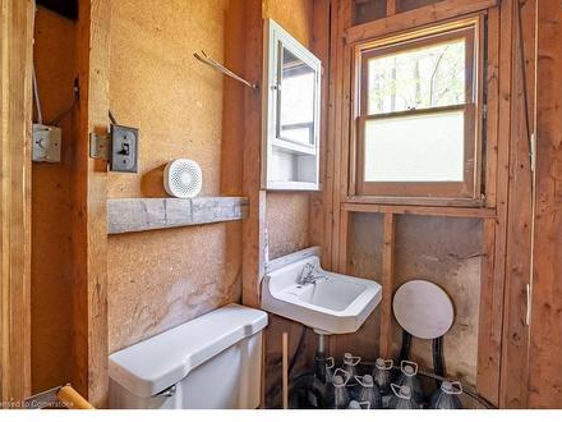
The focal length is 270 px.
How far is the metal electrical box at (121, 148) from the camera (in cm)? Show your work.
Endpoints: (124, 125), (123, 172)
Actual span ≈ 14.1 cm
Apparent span = √((124 − 123)² + (172 − 125)²) = 47 px
Distance = focal length × actual span / apparent span = 270 × 14.1 / 47 = 81.0 cm
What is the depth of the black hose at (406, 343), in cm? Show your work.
Endpoints: (406, 331), (403, 360)
Actual span ≈ 17.3 cm
Apparent span = √((406 − 403)² + (360 − 331)²) = 29 px
Distance = focal length × actual span / apparent span = 270 × 17.3 / 29 = 161.1 cm
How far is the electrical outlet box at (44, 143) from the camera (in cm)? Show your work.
Endpoints: (46, 124), (46, 162)
Actual span ≈ 9.7 cm
Apparent span = 162 − 124 = 38 px
Distance = focal length × actual span / apparent span = 270 × 9.7 / 38 = 68.9 cm
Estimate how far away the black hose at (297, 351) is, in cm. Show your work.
Endpoints: (306, 328), (288, 372)
Actual span ≈ 28.3 cm
Apparent span = √((306 − 288)² + (372 − 328)²) = 48 px
Distance = focal length × actual span / apparent span = 270 × 28.3 / 48 = 159.2 cm
